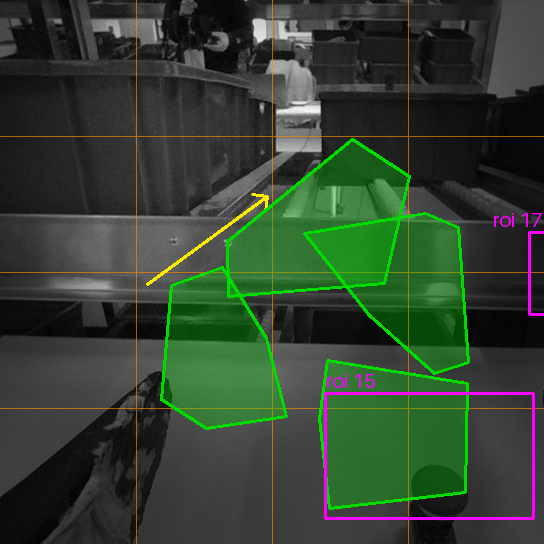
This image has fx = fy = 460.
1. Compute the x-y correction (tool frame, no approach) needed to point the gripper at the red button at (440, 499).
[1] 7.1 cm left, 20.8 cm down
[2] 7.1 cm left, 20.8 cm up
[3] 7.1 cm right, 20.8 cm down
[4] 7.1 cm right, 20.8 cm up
[3]
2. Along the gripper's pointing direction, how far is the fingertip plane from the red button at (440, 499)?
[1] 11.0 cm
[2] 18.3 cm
[1]
